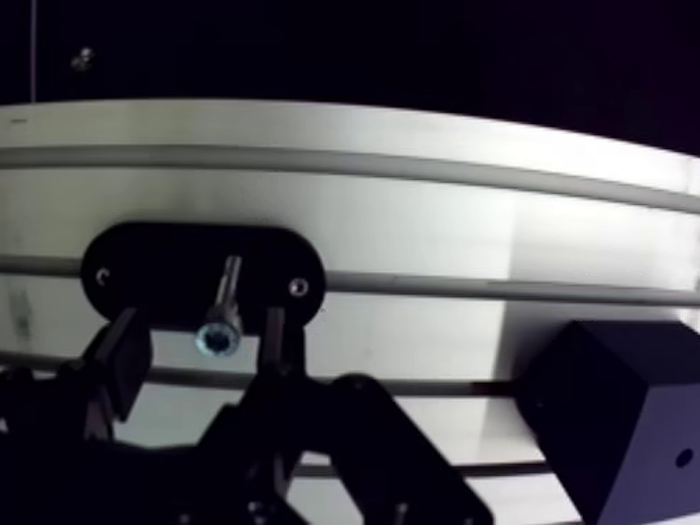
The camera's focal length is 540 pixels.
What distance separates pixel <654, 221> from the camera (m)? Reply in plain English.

Pixel <654, 221> is at a depth of 0.233 m.

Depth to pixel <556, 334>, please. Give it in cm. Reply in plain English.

In this image, the depth of pixel <556, 334> is roughly 24.4 cm.

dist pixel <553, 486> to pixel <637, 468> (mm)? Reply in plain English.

Measured point to point, pixel <553, 486> and pixel <637, 468> are 96 mm apart.

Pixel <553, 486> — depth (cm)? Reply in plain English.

The camera sees pixel <553, 486> at a depth of 27.2 cm.

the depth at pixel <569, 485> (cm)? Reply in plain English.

The camera sees pixel <569, 485> at a depth of 21.9 cm.

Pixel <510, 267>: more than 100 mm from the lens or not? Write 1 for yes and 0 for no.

1

